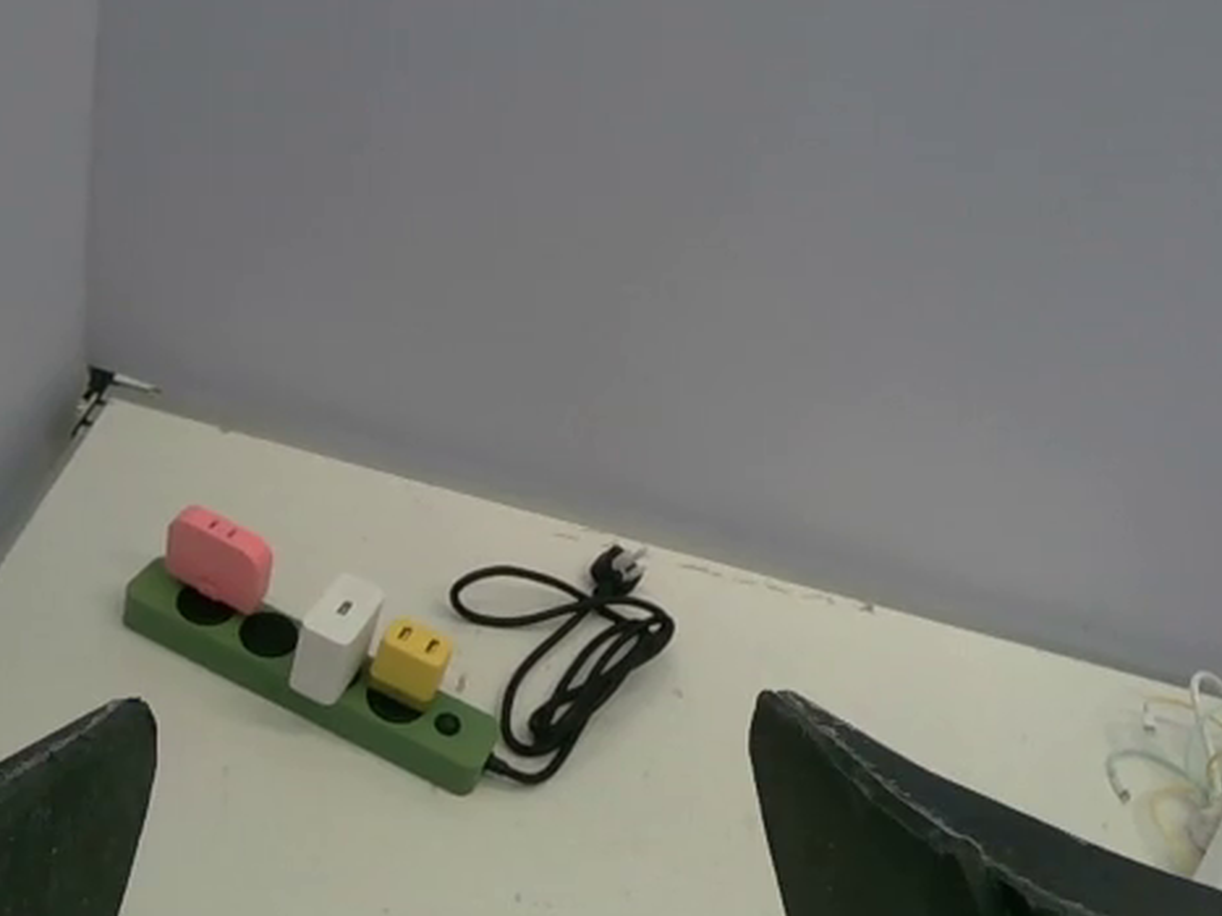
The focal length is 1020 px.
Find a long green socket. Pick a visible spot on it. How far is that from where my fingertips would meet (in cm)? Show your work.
Where the fingertips would meet: pixel (455, 708), depth ≈ 14.8 cm
Long green socket: pixel (163, 603), depth ≈ 63.1 cm
Forward = object depth - fingertip depth = 63.1 - 14.8 = 48.3 cm
Right of the fingertips ≈ -20.7 cm
Down from the fingertips ≈ 1.5 cm
Total distance = √(forward² + right² + down²) = √(48.3² + (-20.7)² + 1.5²) = 52.6 cm
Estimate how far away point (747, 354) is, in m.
0.780
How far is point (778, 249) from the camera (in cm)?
72.5
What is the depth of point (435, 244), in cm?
74.5
